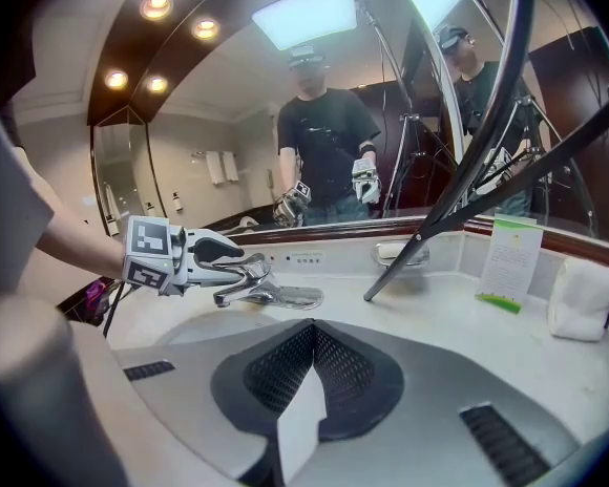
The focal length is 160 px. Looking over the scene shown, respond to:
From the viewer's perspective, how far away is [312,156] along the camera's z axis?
2.682 ft

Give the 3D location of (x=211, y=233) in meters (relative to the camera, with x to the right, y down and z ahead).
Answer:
(-0.179, -0.018, 0.285)

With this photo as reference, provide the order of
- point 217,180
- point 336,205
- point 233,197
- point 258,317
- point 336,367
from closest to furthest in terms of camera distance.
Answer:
point 336,367, point 258,317, point 336,205, point 217,180, point 233,197

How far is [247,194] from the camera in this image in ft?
6.520

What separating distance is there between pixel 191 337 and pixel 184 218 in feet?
4.636

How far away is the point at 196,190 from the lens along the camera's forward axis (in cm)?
138.6

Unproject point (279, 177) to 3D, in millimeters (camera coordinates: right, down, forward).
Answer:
(-306, -794, 1835)

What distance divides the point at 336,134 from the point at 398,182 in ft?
1.674

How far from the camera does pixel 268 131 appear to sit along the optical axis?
1.648 meters

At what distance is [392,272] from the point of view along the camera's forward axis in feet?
0.648

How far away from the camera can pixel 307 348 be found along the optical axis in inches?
3.88

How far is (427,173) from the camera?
643mm

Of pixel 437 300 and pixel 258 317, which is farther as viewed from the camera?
pixel 258 317

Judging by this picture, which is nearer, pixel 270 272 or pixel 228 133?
pixel 270 272

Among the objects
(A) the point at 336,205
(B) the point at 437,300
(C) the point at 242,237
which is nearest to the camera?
(B) the point at 437,300

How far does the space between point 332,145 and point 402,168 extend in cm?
47.9

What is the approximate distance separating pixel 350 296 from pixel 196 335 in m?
0.351

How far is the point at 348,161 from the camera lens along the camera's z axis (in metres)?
0.775

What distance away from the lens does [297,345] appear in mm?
91

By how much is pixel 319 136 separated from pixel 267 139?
4.188 feet

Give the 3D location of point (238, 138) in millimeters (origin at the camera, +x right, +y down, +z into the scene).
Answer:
(-867, -1349, 1752)

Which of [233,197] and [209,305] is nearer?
[209,305]

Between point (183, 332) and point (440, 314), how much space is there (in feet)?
1.760
